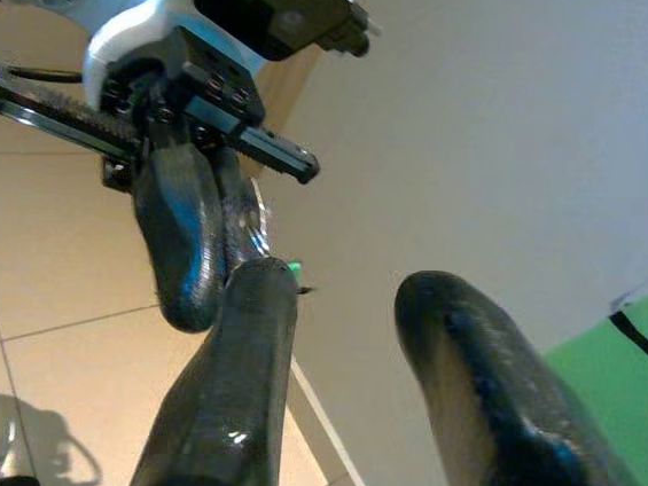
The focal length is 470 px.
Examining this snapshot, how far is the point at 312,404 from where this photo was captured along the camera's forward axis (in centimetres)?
101.7

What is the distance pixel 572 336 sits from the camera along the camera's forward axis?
23.06 inches

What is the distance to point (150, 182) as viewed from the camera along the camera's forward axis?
0.129 m

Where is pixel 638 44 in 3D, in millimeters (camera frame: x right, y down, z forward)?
(330, -209, 502)

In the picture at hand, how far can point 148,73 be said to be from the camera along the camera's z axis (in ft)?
0.514

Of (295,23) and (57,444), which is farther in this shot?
(57,444)

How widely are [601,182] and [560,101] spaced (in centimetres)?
10.9

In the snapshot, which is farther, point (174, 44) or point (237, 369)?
point (174, 44)

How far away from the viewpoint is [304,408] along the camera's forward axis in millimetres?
1037

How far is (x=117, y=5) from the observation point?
0.192 metres

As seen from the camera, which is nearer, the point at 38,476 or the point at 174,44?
the point at 174,44

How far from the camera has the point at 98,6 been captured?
19.3 centimetres

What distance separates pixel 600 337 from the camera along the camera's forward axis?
0.560m

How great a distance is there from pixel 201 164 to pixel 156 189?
0.016m

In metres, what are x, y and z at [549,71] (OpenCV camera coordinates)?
(0.272, -0.207, 0.571)

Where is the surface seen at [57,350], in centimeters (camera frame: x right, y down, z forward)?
(-52.4, 21.1, 90.3)

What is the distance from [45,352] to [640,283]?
0.979 meters

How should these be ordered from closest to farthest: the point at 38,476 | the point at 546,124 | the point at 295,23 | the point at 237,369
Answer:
the point at 237,369, the point at 295,23, the point at 546,124, the point at 38,476

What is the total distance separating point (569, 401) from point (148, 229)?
105 mm

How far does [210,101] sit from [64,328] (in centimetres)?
95.1

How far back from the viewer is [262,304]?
0.252ft

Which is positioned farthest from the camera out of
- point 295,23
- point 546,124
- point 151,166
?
point 546,124

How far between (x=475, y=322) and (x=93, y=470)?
94.3 cm
